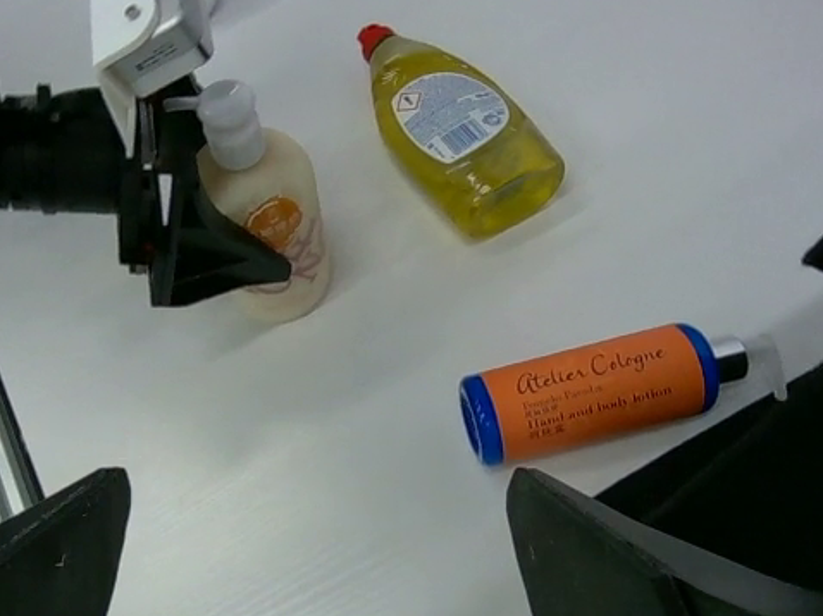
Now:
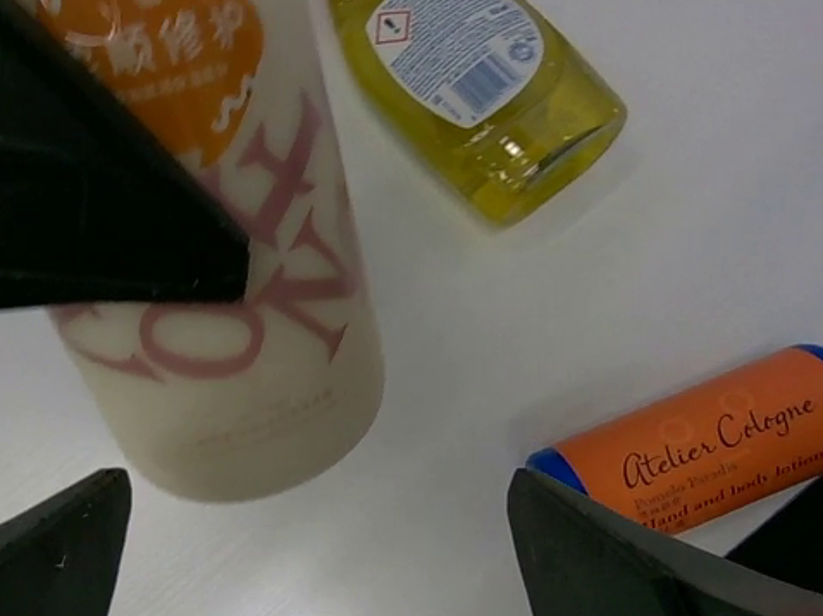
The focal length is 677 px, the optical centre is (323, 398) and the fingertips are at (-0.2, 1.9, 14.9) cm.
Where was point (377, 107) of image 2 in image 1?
[394, 153]
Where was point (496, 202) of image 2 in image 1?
[465, 216]
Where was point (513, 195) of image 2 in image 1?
[474, 208]
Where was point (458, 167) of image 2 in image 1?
[441, 191]
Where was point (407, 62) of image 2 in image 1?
[414, 122]
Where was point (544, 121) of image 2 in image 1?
[500, 161]
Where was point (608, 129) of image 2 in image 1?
[549, 174]
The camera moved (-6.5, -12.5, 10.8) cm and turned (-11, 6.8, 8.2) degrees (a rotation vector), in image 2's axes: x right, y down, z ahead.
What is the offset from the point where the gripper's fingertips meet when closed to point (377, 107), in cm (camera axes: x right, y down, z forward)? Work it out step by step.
Same point in image 1: (394, 153)
Lens distortion: small
Corrected for the turn = (394, 153) rotated by (11, -6.8, -8.2) degrees = (267, -9)
Shift in y = -9 - 107 = -116 px
Pixels from centre = -9 - 398 = -407 px
Depth = (focal length * move down - pixels from centre * move ahead) / shift = (677 * (-12.5) - (-407) * 10.8) / (-116) = (-8462.5 - (-4395.6)) / (-116) = -4066.9 / (-116) = 35.1 cm
Right of the camera = (x - centre x) * depth / focal length = (377 - 323) * 35.1 / 677 = 2.8 cm
Down from the camera = (y - centre y) * depth / focal length = (107 - 398) * 35.1 / 677 = -15.1 cm
Offset = (right, down, depth) - fingertips = (2.8, -15.1, 35.1) - (-0.2, 1.9, 14.9) = (3.0, -17.0, 20.2) cm
Between the fingers? no
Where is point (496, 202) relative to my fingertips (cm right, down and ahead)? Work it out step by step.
Same point in image 1: (465, 216)
Lens distortion: small
Corrected for the turn = (465, 216) rotated by (11, -6.8, -8.2) degrees = (352, 57)
Shift in y = 57 - 202 = -145 px
Pixels from centre = 57 - 398 = -341 px
Depth = (focal length * move down - pixels from centre * move ahead) / shift = (677 * (-12.5) - (-341) * 10.8) / (-145) = (-8462.5 - (-3682.8)) / (-145) = -4779.7 / (-145) = 33.0 cm
Right of the camera = (x - centre x) * depth / focal length = (496 - 323) * 33.0 / 677 = 8.4 cm
Down from the camera = (y - centre y) * depth / focal length = (202 - 398) * 33.0 / 677 = -9.6 cm
Offset = (right, down, depth) - fingertips = (8.4, -9.6, 33.0) - (-0.2, 1.9, 14.9) = (8.6, -11.5, 18.1) cm
Between the fingers? no
